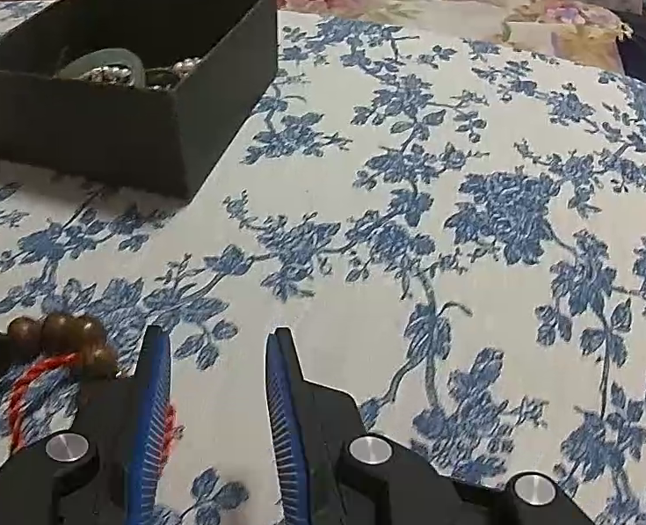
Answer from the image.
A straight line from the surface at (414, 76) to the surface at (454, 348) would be 0.20 m long.
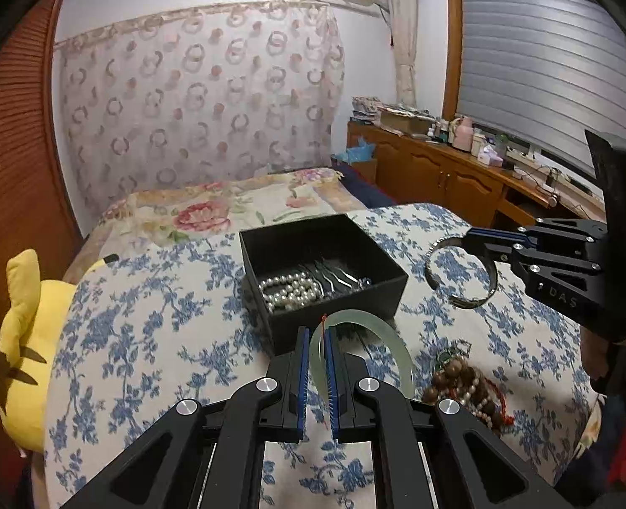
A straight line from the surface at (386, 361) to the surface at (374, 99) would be 2.43 m long.
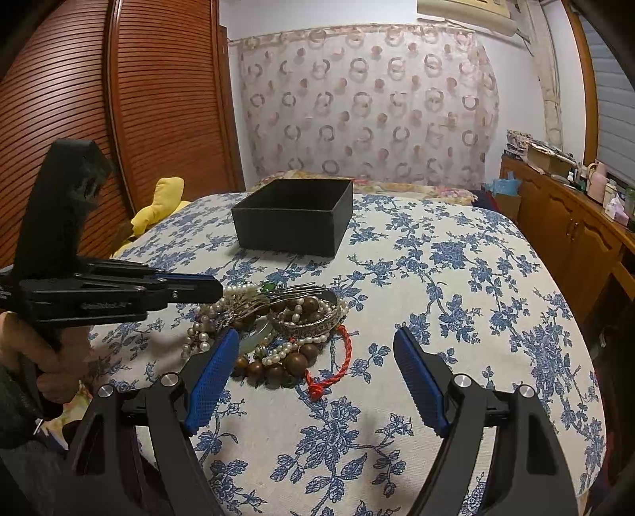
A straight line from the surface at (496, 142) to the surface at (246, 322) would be 2.40 m long.
